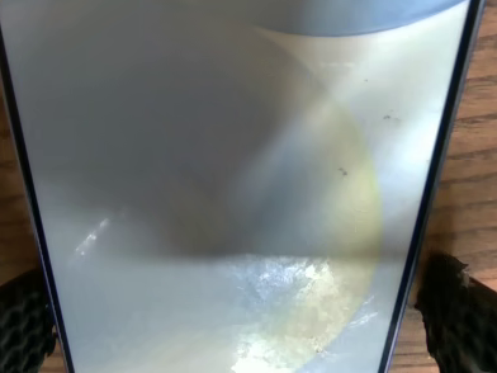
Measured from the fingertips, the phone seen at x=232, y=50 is 5.7 centimetres away.
